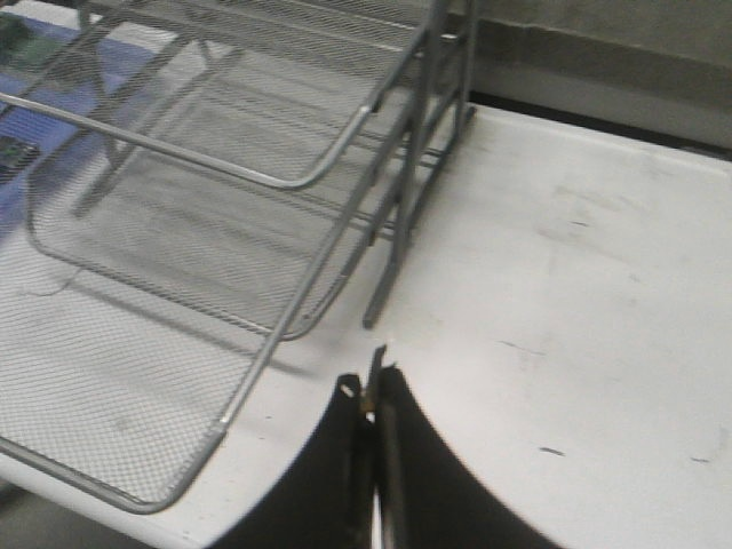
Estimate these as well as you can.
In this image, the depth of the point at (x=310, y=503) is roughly 0.070 m.
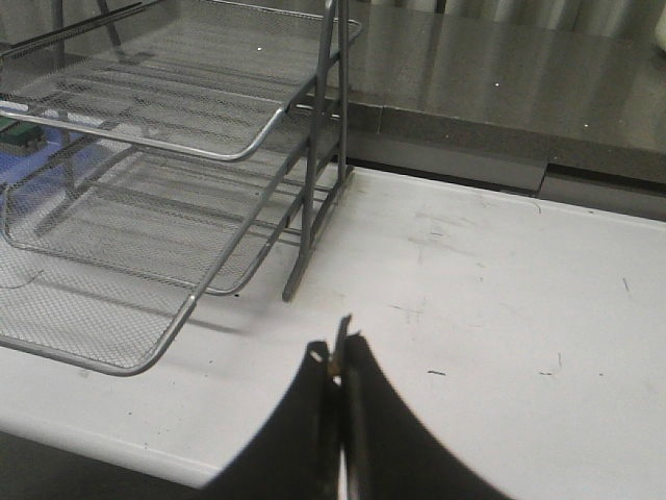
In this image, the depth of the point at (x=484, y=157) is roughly 0.683 m.
